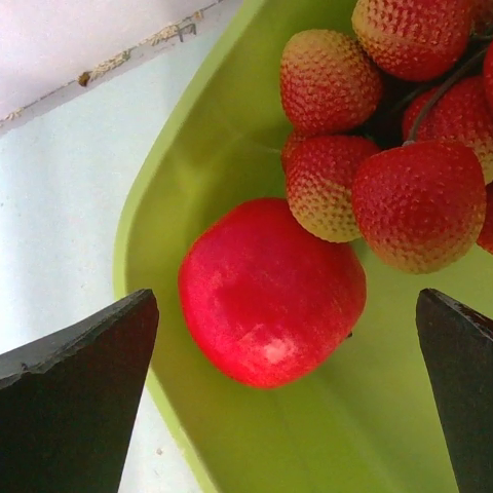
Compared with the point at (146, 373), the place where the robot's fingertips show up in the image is higher.
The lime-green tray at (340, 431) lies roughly 97 millimetres from the fingertips.
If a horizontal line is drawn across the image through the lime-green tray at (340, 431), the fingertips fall above it.
